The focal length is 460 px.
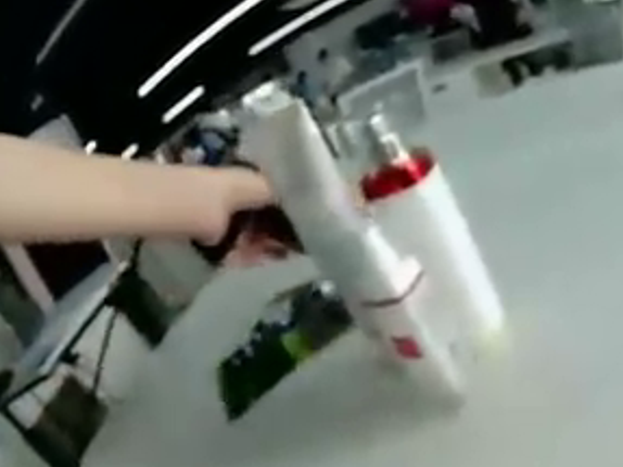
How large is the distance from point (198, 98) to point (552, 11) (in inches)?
149.19

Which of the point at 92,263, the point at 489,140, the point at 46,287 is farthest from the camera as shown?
the point at 46,287

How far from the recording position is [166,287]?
399.0 centimetres

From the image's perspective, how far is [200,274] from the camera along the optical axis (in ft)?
12.56

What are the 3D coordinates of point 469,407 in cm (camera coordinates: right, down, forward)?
(8.7, 9.6, 23.1)

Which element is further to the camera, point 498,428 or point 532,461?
point 498,428

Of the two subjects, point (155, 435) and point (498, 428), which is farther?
point (155, 435)

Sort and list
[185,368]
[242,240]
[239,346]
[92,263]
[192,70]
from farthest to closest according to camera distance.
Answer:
[192,70]
[92,263]
[185,368]
[239,346]
[242,240]

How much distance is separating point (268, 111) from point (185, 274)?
378.2 centimetres

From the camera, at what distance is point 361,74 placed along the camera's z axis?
5275mm

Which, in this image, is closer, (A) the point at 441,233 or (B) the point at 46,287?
(A) the point at 441,233

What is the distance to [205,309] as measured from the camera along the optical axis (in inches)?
28.61

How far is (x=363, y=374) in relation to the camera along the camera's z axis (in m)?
0.32

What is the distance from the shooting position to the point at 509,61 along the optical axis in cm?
227.6

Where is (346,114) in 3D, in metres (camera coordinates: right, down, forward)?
(0.120, -0.488, 1.834)

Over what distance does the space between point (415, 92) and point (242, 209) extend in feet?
5.79

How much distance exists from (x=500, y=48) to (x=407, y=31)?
8.350ft

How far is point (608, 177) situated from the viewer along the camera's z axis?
383 mm

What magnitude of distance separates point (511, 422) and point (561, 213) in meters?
0.23

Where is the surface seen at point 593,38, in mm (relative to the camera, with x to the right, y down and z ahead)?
(1194, -1008, 1730)

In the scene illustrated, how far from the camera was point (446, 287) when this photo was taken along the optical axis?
243 mm

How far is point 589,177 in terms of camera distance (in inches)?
15.79

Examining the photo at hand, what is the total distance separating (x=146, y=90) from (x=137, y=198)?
5.33m
